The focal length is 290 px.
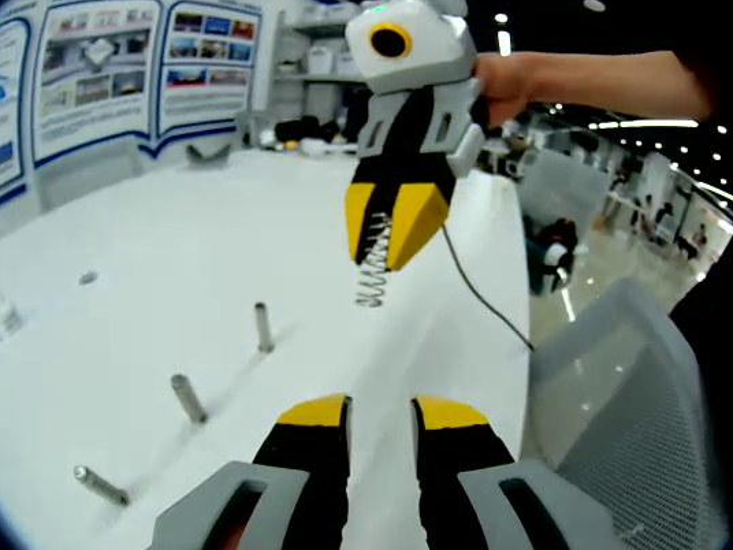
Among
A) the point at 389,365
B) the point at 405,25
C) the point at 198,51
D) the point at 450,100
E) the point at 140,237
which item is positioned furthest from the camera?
the point at 198,51

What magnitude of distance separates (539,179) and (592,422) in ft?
4.09

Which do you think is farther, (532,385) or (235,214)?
(235,214)

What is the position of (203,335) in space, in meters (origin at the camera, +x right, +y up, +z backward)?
(-0.179, -0.068, -0.278)

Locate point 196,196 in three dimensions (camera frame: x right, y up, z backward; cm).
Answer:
(-42.8, 19.1, -61.9)

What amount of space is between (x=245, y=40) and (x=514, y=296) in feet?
9.07

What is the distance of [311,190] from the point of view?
28.78 inches

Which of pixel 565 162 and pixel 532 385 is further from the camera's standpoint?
pixel 565 162

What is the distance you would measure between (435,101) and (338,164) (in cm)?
96.0

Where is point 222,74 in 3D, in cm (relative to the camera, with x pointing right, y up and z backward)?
(-122.0, 163.7, -176.6)

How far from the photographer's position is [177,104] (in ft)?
5.13

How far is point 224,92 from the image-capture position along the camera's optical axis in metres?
1.89

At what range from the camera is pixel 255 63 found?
1977mm

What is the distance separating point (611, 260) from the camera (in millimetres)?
2691

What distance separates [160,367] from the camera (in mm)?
230

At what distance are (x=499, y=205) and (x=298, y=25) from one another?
261.1cm

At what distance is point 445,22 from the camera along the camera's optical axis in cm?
11.6

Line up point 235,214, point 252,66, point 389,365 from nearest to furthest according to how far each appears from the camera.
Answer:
point 389,365 < point 235,214 < point 252,66

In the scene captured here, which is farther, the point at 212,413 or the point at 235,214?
the point at 235,214

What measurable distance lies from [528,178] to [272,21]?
2.60m

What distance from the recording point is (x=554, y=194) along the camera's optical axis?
1.05m

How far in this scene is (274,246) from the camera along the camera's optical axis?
460 millimetres

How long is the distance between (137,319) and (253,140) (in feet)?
4.05
